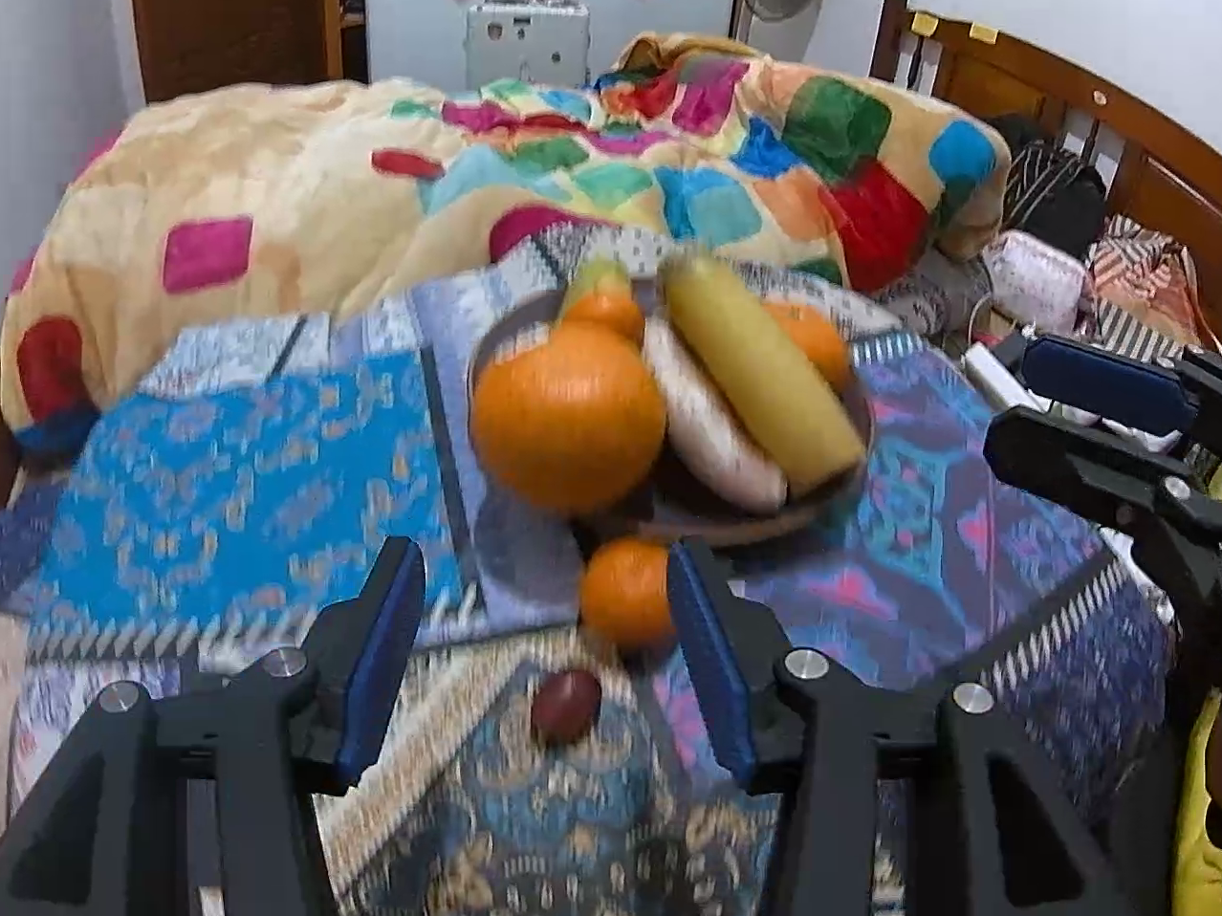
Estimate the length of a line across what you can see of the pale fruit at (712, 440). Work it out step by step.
Real size ≈ 8.0 cm
Edges: (642, 348), (767, 512)
Size in the image = sqrt((767 - 642)^2 + (512 - 348)^2) = 206 px
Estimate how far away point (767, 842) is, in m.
0.130
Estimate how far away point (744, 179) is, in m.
0.623
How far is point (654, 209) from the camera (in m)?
0.559
